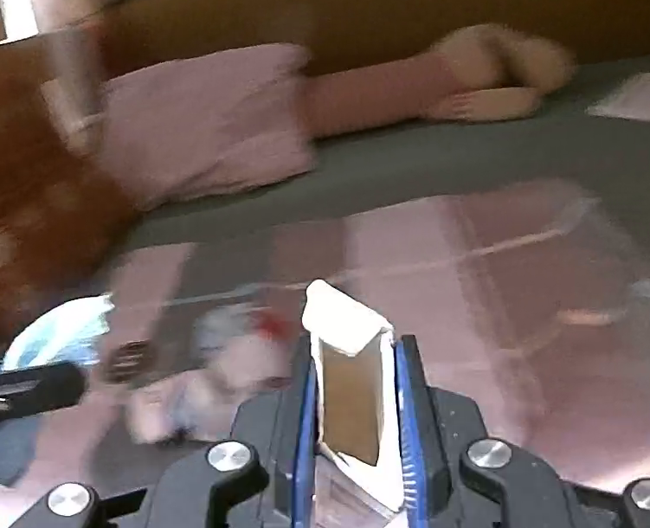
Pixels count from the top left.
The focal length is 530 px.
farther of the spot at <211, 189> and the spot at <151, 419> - The spot at <211, 189>
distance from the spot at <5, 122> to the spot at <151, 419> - 68.3 centimeters
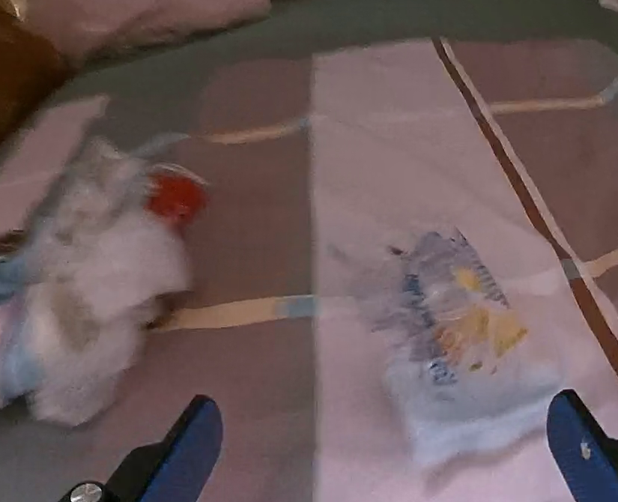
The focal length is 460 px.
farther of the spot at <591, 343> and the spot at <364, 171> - The spot at <364, 171>
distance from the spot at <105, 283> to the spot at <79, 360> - 4.3 centimeters
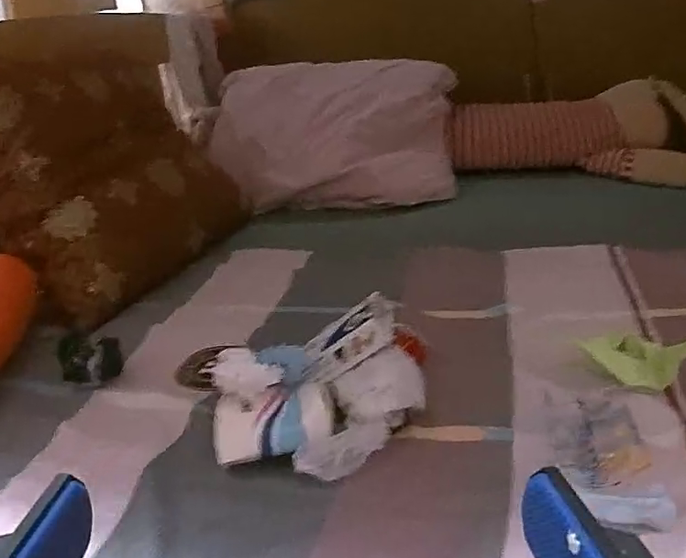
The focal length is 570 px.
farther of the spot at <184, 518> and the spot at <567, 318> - The spot at <567, 318>
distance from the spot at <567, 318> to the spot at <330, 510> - 34.2 centimeters
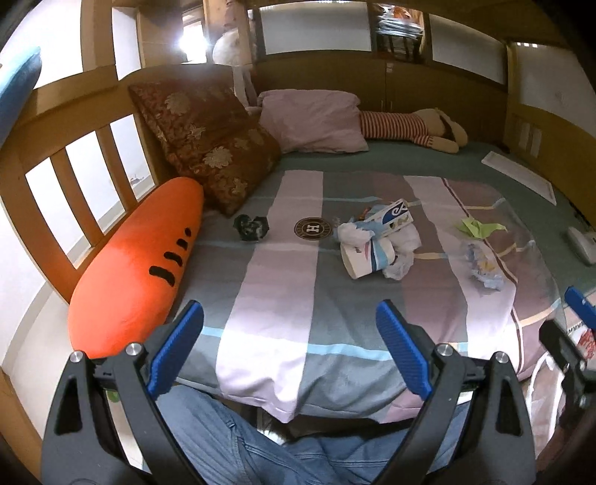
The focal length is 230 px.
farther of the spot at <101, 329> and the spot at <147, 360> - The spot at <101, 329>
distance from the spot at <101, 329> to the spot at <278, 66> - 156.9 centimeters
